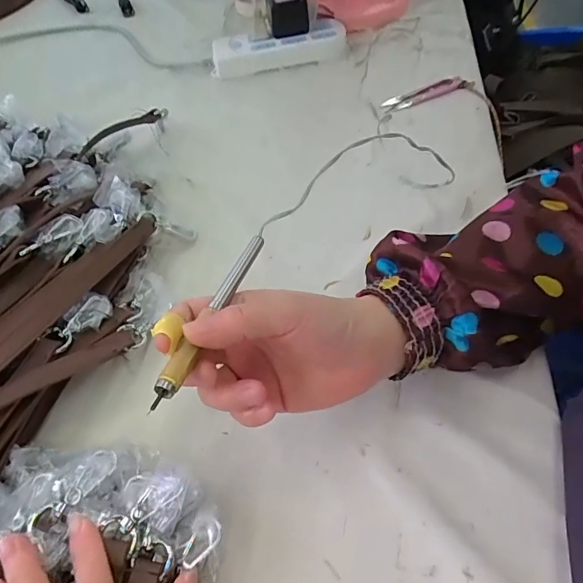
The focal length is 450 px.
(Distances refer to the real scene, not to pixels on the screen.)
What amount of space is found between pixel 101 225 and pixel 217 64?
372 mm

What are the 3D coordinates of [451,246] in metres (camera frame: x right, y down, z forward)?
(0.108, -0.030, 0.305)

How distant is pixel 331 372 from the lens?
0.836 ft

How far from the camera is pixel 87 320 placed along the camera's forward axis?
32.7cm

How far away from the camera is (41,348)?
0.304 metres

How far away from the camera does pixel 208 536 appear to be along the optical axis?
0.812ft

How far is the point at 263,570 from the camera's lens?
0.256 metres

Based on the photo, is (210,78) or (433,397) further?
(210,78)

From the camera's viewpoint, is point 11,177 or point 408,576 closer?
point 408,576

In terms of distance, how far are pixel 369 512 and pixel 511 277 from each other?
16.7cm

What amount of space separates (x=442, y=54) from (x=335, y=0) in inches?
7.73

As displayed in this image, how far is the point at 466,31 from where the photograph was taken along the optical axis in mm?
563

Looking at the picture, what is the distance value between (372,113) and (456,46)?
0.159 meters

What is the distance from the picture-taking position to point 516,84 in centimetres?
82.5

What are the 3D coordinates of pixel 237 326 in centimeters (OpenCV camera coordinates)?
(-2.7, 1.7, 22.1)

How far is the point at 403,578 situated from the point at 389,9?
710 mm

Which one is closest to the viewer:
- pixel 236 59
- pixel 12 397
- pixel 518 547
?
pixel 518 547

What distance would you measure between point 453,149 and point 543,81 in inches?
21.28

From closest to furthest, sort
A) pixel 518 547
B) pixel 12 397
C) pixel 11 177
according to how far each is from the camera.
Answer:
pixel 518 547 → pixel 12 397 → pixel 11 177

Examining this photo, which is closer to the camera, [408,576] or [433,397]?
[408,576]

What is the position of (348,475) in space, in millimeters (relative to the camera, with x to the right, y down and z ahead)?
(35, 116, 285)

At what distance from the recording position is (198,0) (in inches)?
31.43

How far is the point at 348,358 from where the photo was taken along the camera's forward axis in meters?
0.252
